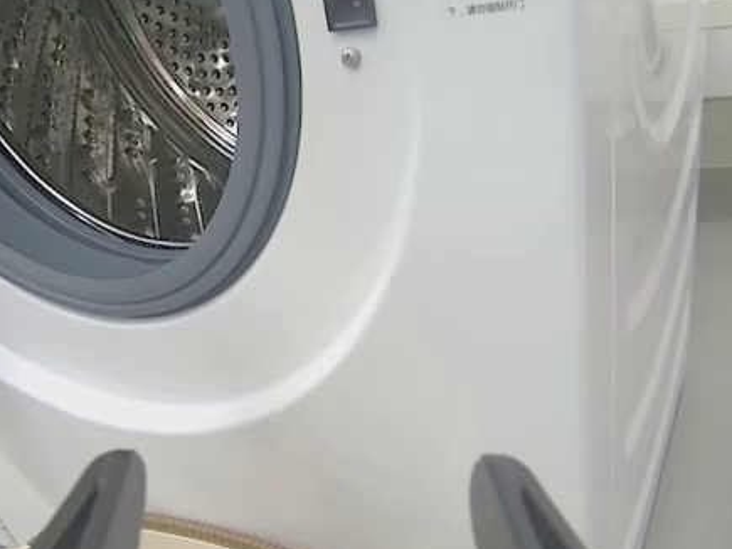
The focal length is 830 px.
What depth does the camera see the spot at (27, 186) at? I need it in inches. A rough figure will do. Reply in plain English.
Measured from the camera, the spot at (27, 186) is 24 inches away.

What depth does the camera see the spot at (635, 246) at? I need it in inches. A rough figure will do. Reply in plain English.
Measured from the camera, the spot at (635, 246) is 18 inches away.

What depth does the camera see the spot at (86, 288) at? I need it in inches. A rough figure will do. Reply in plain English.
Measured from the camera, the spot at (86, 288) is 21 inches away.

What depth does the camera see the spot at (440, 546) at? I need it in inches. A rough figure will do. Reply in plain English.
Measured from the camera, the spot at (440, 546) is 19 inches away.

What depth does the camera see the spot at (598, 457) at? I need it in inches. A rough figure will do. Reply in plain English.
Measured from the camera, the spot at (598, 457) is 17 inches away.

What depth does the camera see the spot at (216, 431) at? I need it in inches. A rough figure will do. Reply in plain English.
Measured from the camera, the spot at (216, 431) is 20 inches away.

